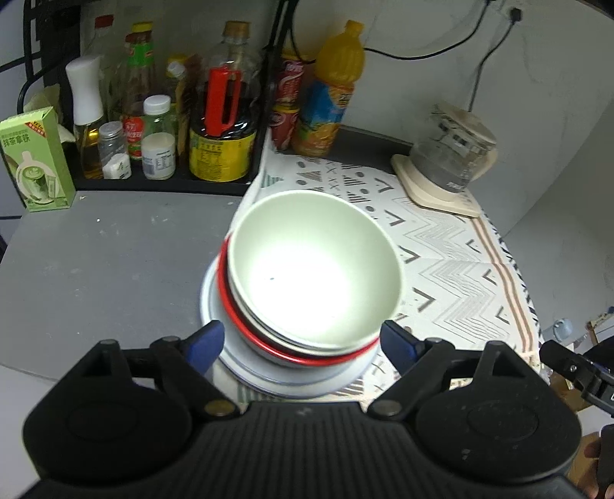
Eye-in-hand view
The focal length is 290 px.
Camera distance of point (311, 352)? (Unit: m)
0.205 metres.
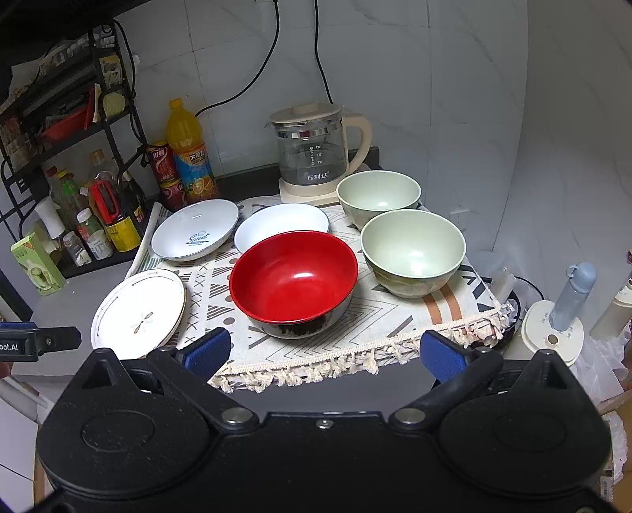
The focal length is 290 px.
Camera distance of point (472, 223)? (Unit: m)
1.031 metres.
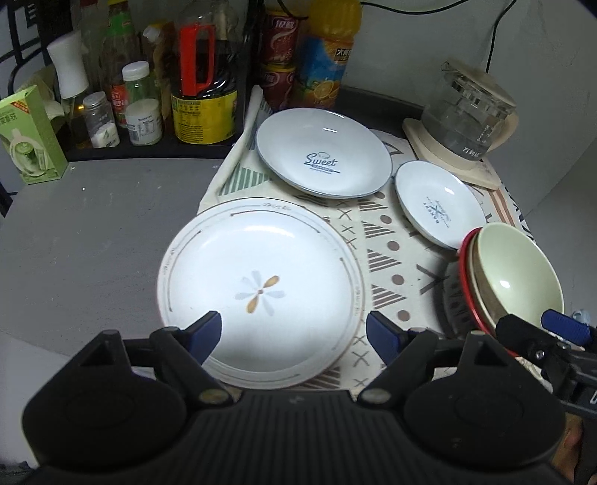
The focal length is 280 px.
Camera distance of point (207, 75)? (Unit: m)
0.295 metres.
